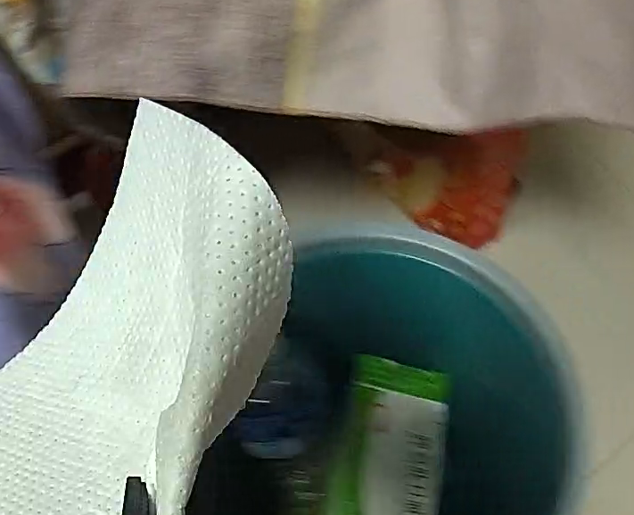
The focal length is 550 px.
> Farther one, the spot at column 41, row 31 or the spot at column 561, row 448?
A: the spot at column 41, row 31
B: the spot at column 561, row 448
A
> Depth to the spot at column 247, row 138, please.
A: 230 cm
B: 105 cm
B
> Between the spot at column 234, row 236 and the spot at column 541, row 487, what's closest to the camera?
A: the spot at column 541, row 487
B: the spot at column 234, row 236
B
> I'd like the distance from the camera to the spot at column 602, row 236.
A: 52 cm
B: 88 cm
B
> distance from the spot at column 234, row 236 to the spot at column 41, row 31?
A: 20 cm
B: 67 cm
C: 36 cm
B
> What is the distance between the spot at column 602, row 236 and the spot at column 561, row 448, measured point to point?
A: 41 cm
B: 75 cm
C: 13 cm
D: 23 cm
B
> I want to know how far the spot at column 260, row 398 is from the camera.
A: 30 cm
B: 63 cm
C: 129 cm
A
